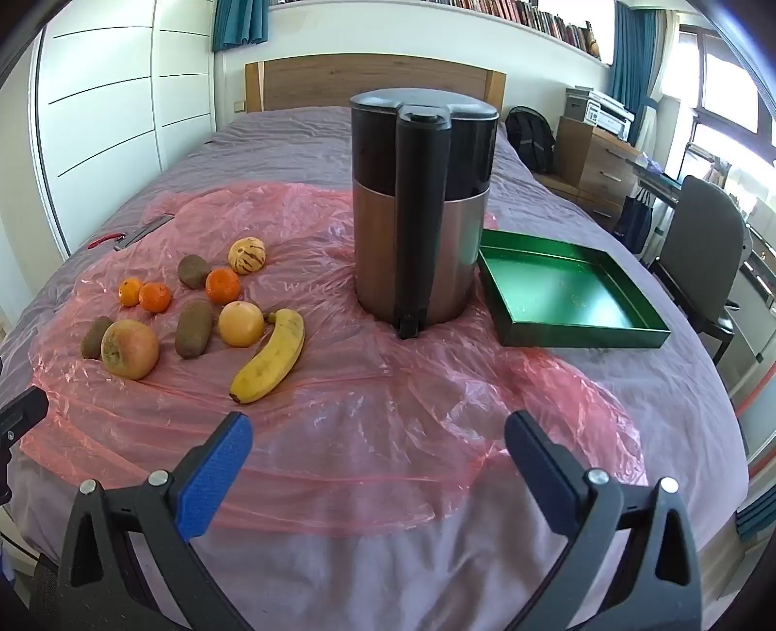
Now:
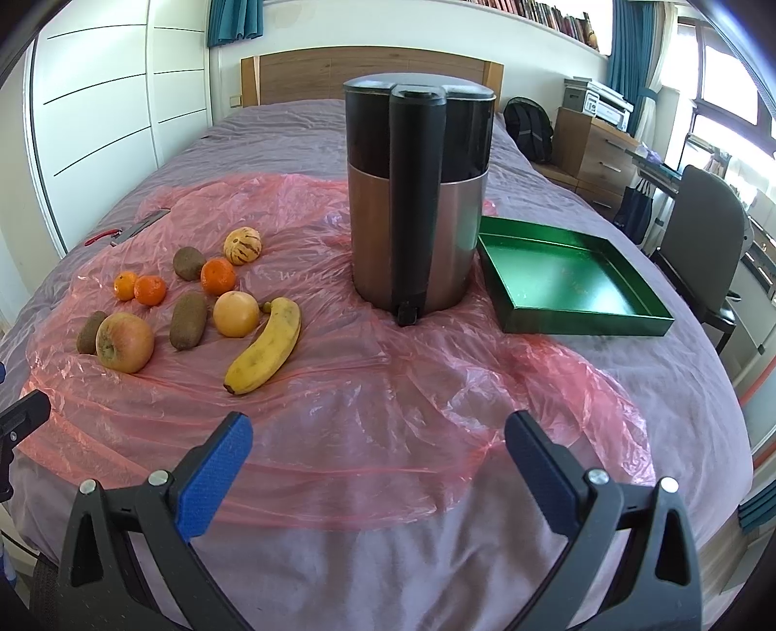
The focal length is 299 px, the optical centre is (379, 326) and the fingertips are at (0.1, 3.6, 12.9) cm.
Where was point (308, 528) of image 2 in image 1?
[314, 533]
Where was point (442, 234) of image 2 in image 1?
[444, 251]
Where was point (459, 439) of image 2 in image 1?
[457, 449]
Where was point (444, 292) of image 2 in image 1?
[445, 306]
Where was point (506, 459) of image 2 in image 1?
[503, 468]
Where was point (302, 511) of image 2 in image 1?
[308, 518]
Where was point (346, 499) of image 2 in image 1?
[349, 506]
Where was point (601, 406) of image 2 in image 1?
[595, 418]
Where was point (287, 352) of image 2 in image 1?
[291, 362]
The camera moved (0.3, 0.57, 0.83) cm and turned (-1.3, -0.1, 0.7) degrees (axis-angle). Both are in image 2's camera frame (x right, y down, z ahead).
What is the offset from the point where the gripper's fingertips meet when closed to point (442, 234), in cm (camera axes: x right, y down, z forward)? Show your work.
In image 1: (444, 251)
Lens distortion: small
Corrected for the turn = (444, 251) rotated by (1.3, 0.1, -0.7) degrees = (444, 243)
Disparity in y = 243 - 234 = 9 px, too small to triangulate
Depth ~ 25.1 cm
Right of the camera ~ 5.6 cm
Down from the camera ~ -8.1 cm
Offset = (right, down, depth) - fingertips = (5.6, -8.1, 25.1) - (0.1, 3.6, 12.9) = (5.5, -11.7, 12.2) cm
Between the fingers? no
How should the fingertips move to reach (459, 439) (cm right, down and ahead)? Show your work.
In image 1: (457, 449)
Lens distortion: small
Corrected for the turn = (457, 449) rotated by (1.3, 0.1, -0.7) degrees = (458, 440)
Disparity in x = 458 - 459 = -1 px, too small to triangulate
Depth ~ 20.0 cm
Right of the camera ~ 5.8 cm
Down from the camera ~ 8.1 cm
Offset = (right, down, depth) - fingertips = (5.8, 8.1, 20.0) - (0.1, 3.6, 12.9) = (5.7, 4.5, 7.1) cm
Between the fingers? no
